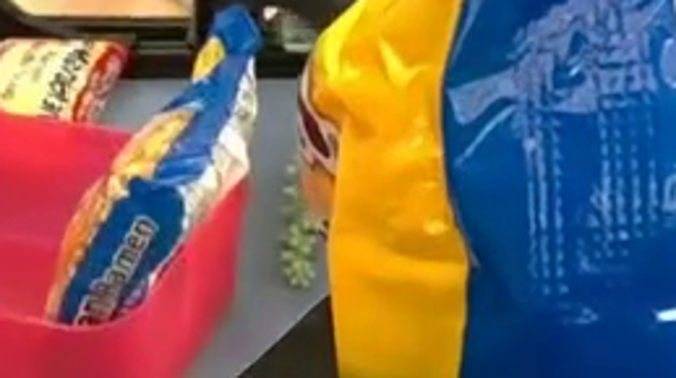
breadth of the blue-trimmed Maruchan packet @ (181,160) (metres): 0.033
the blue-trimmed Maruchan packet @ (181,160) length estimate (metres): 0.109
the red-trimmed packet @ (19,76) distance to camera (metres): 0.465
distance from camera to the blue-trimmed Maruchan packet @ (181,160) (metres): 0.261
